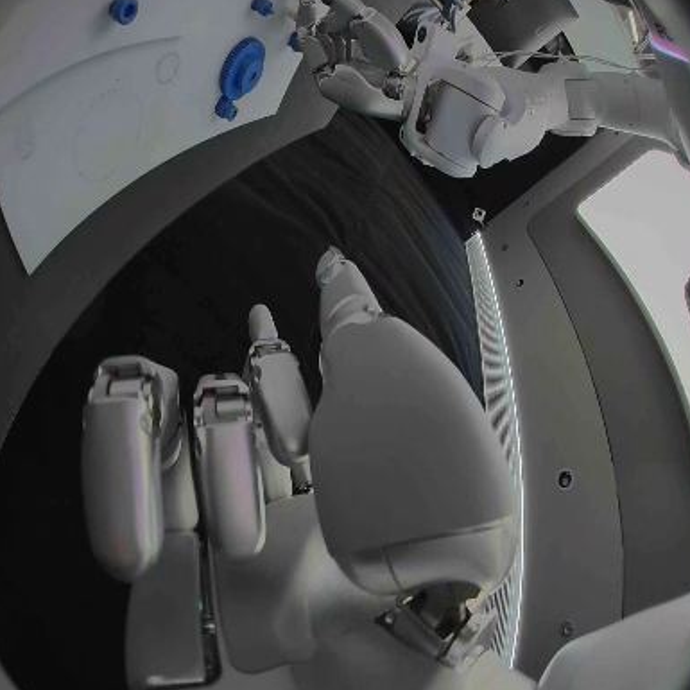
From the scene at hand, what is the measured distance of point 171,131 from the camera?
0.518 feet

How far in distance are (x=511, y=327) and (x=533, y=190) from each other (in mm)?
1704

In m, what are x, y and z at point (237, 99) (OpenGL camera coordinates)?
(-0.116, 0.221, -0.200)

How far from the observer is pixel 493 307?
77.04 inches

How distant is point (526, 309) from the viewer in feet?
5.382

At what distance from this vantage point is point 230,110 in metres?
0.200

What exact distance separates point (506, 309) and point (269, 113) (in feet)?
7.034

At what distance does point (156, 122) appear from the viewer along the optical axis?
13.4cm

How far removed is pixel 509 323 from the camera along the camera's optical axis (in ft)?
5.660

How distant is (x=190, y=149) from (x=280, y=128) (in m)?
0.257

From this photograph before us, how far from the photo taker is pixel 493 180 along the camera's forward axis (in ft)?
7.635

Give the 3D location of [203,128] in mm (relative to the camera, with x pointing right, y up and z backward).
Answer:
(-154, 196, -200)

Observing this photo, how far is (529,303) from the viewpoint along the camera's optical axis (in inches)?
64.29
